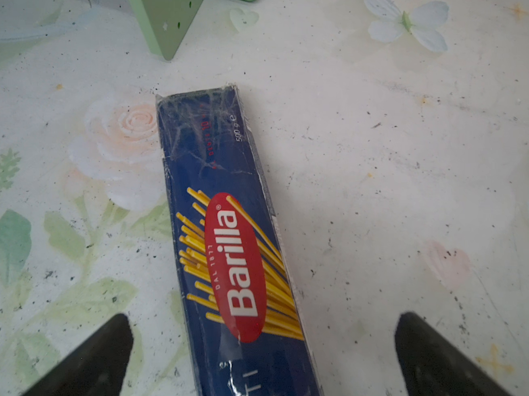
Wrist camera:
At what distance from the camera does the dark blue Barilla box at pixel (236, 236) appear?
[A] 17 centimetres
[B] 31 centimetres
[A]
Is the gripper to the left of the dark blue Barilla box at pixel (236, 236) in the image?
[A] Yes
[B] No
[B]
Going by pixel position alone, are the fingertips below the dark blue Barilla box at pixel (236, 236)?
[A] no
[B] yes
[B]
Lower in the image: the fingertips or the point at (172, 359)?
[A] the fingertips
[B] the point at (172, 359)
[B]
